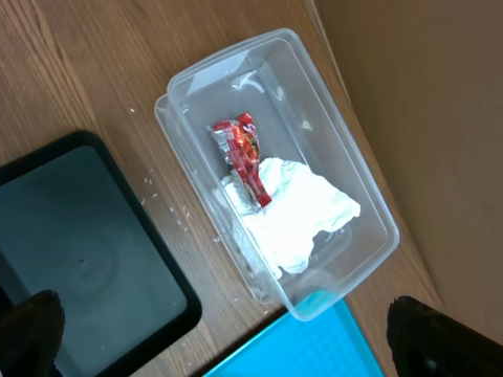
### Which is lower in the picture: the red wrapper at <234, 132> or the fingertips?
the fingertips

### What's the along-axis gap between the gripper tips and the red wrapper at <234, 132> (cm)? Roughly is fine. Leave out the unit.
38

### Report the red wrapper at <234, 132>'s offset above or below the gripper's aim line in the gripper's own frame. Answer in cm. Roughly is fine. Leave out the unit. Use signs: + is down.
6

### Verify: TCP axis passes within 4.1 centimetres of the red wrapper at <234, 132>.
no

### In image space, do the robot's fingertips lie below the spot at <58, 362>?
no

